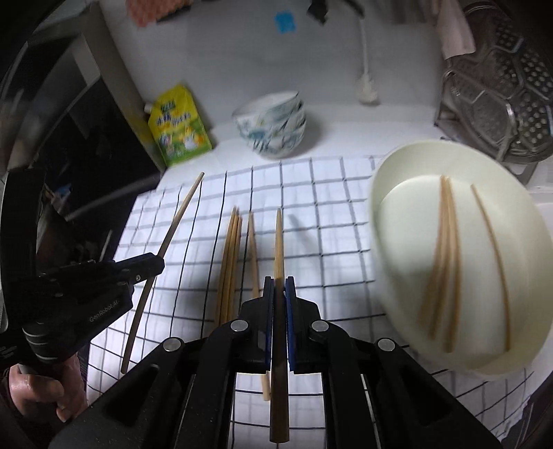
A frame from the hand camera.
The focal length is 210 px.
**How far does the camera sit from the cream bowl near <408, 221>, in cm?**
21.4cm

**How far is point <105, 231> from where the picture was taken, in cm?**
38.0cm

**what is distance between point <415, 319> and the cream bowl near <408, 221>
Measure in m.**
0.114m

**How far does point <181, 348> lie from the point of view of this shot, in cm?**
6.2cm

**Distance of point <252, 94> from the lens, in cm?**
36.1cm

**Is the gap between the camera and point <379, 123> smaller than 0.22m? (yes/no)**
No

